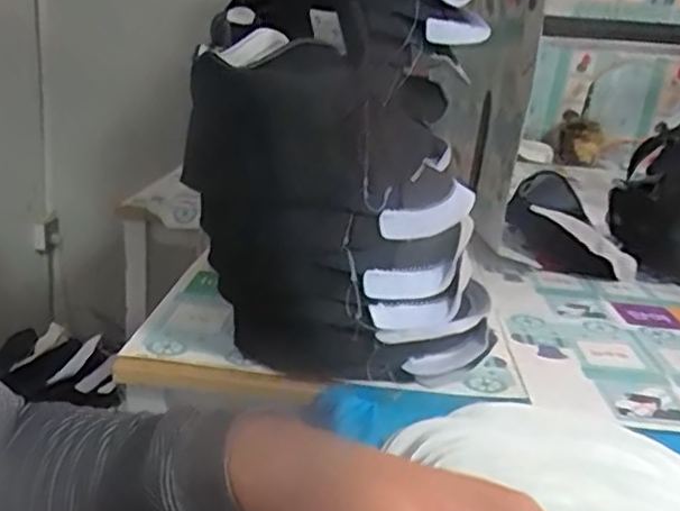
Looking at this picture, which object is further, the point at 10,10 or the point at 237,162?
the point at 10,10

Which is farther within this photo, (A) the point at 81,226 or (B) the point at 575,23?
(A) the point at 81,226

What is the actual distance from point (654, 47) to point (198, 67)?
234.2 centimetres

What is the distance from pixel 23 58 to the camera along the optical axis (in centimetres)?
228.7

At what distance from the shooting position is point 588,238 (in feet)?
3.63

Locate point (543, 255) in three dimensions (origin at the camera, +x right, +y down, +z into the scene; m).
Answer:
(0.338, 0.001, 1.234)

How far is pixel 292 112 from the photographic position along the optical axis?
607mm

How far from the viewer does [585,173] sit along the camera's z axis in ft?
7.08

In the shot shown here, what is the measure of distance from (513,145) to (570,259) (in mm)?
226

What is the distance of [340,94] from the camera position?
615mm

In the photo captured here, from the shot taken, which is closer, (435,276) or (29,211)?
(435,276)

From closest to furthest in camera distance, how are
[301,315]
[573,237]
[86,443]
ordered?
[86,443] < [301,315] < [573,237]

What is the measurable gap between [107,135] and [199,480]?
2245 mm

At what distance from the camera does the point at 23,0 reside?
7.238ft

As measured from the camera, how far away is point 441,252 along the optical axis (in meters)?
0.73

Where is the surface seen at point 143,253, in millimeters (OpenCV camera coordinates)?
(-360, -4, 1306)

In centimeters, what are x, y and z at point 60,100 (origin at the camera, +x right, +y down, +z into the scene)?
(-90.4, -49.9, 232.4)

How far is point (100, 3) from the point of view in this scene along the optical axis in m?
2.17

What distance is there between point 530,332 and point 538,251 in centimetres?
37.6

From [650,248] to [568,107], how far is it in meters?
1.14

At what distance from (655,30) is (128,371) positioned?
2.35 m

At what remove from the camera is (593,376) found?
0.78 meters

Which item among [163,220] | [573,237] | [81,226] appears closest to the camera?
[573,237]
